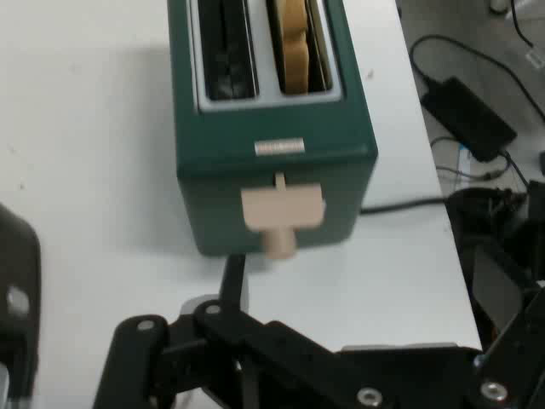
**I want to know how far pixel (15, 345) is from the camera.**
38.8cm

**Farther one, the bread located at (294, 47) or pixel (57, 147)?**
Pixel (57, 147)

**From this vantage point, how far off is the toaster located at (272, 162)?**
30.9cm

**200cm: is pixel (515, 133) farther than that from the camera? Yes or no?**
No

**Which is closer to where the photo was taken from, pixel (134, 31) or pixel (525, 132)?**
Pixel (134, 31)

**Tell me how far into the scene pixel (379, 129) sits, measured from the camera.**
50.7cm

